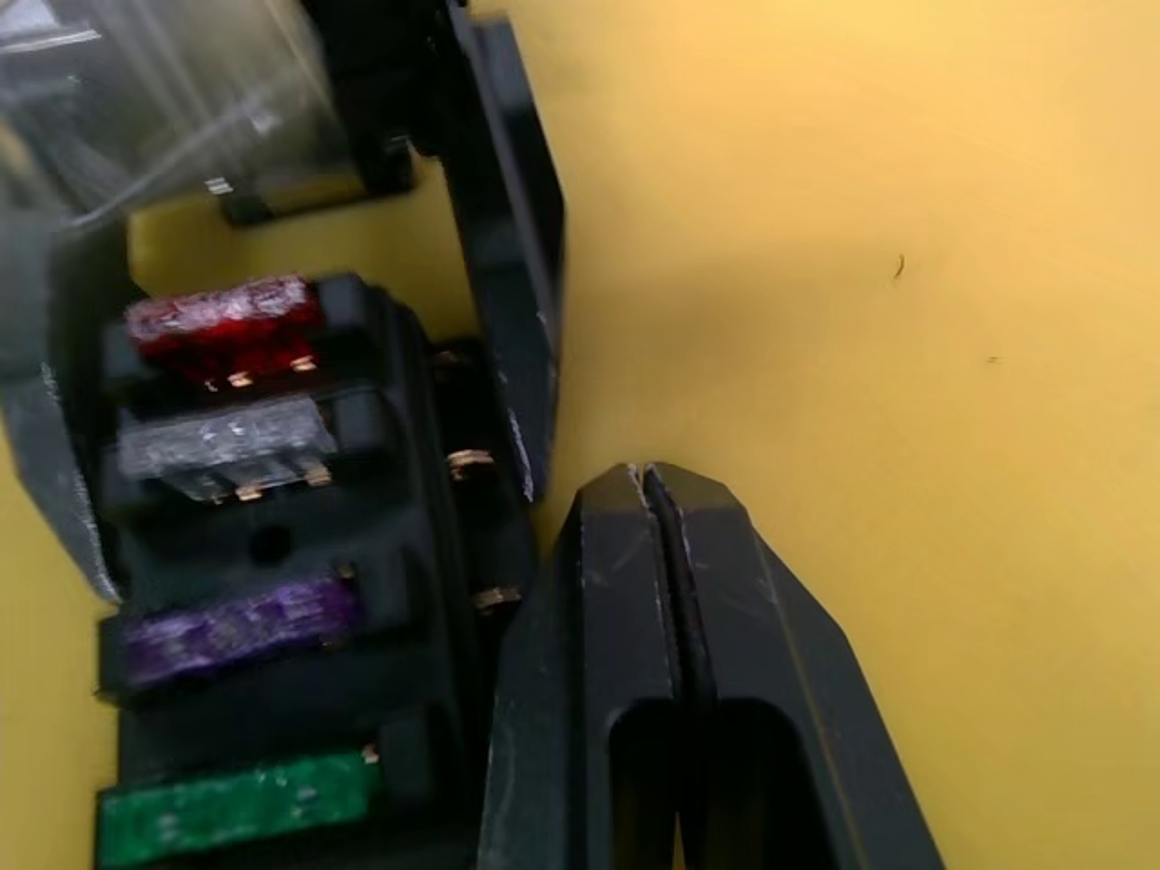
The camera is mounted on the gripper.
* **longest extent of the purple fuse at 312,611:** 2.4 cm.
